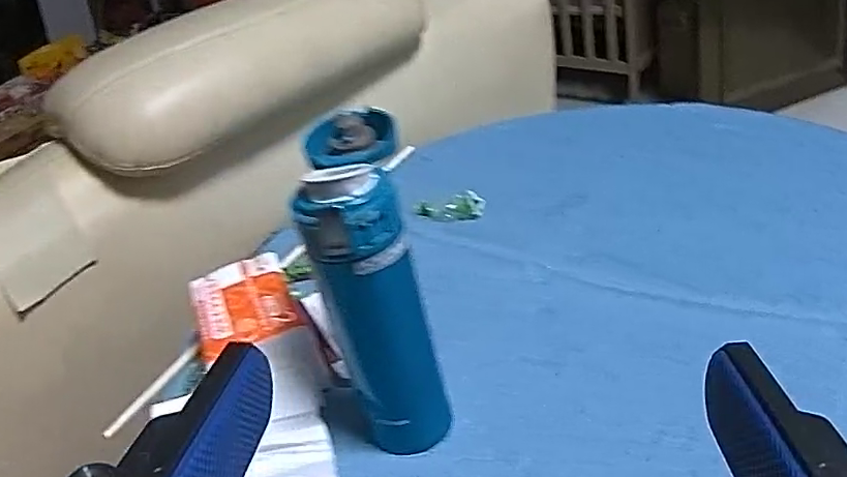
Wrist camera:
(1) Give the depth of the cream sofa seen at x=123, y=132 relative to the camera. [centimetres] A rough figure will do. Just the number.
Solution: 58
(2) Need depth of the blue flask from the camera. [centimetres] A rough figure will do. Just the number.
Solution: 37
(3) Which is the closer of the two, the green candy wrapper or the blue cloth?
Solution: blue cloth
(4) Judging by the image, how wide do you think the blue flask is? [centimetres] A rough figure will do. Just the number.
Solution: 6
